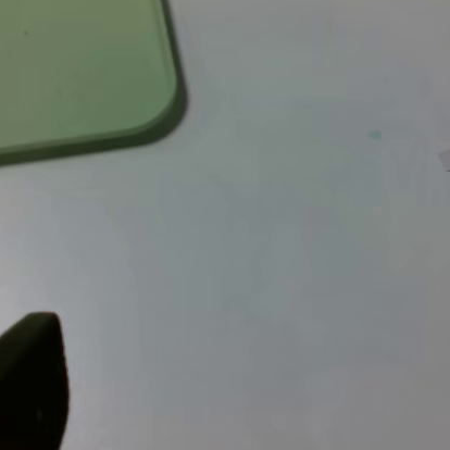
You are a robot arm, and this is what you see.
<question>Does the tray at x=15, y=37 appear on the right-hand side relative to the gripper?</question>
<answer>nope</answer>
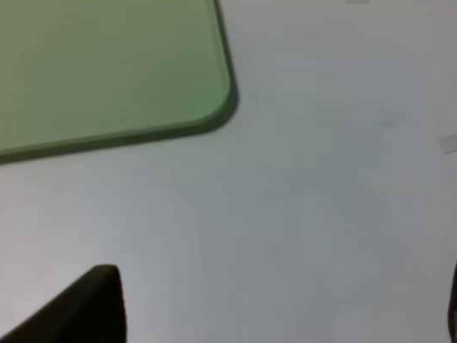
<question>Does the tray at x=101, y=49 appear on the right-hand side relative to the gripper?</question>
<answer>nope</answer>
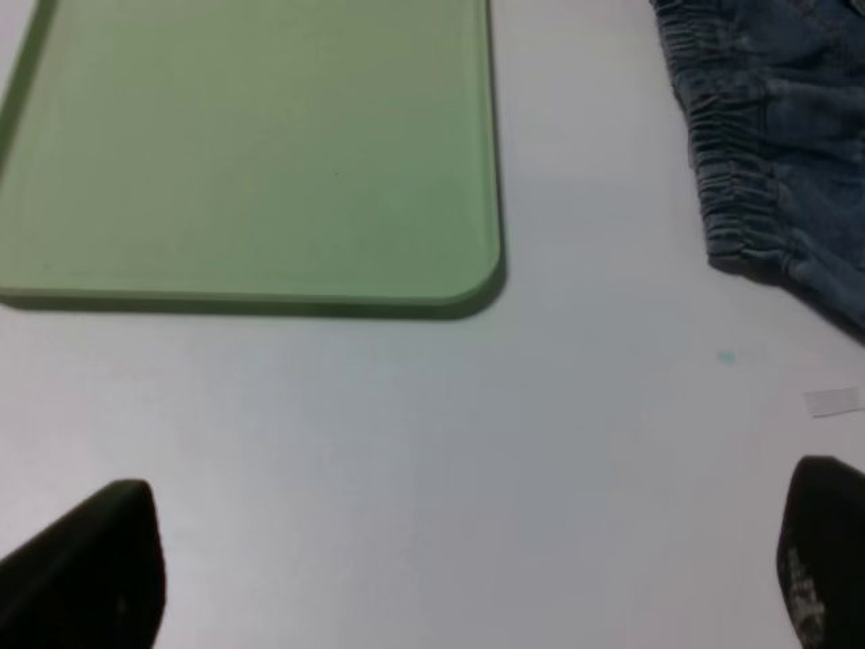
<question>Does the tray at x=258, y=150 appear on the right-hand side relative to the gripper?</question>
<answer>nope</answer>
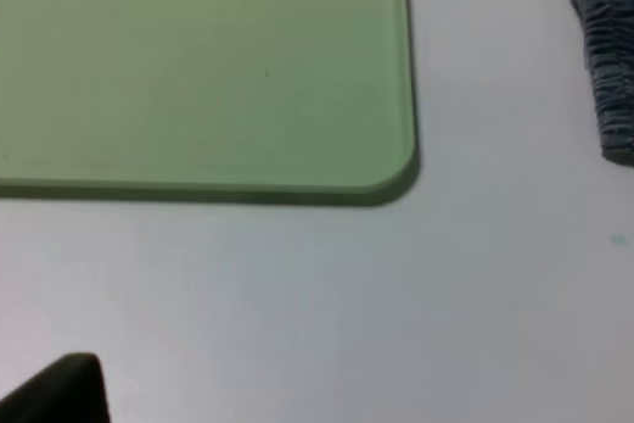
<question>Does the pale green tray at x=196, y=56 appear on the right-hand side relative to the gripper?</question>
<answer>nope</answer>
